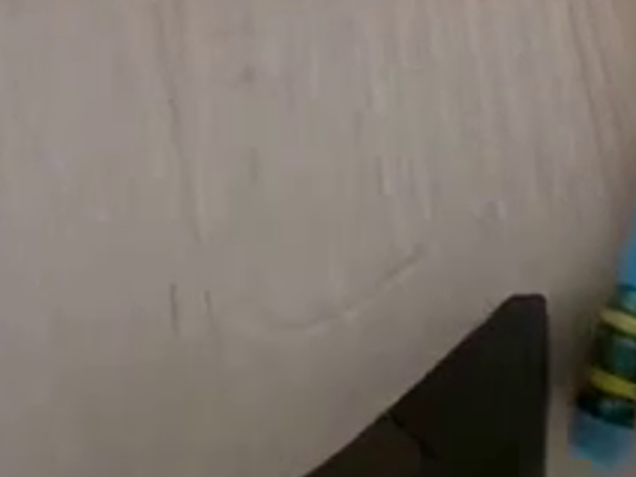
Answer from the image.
| distance from camera to pixel [46, 28] | 0.119 metres |
| distance camera to pixel [70, 103] | 0.118 metres |
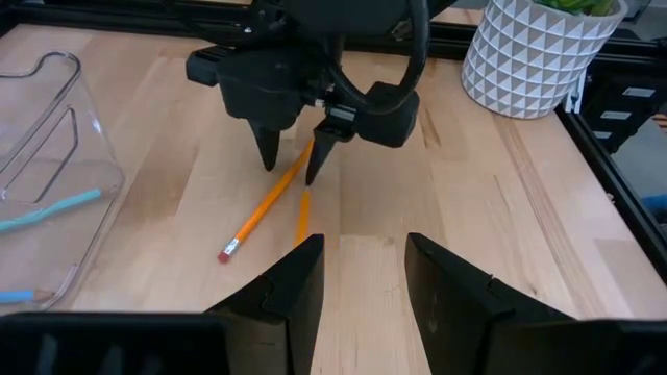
| distance from camera to pixel [112, 231] | 0.270 metres |
| distance camera to pixel [493, 60] | 0.379 metres |
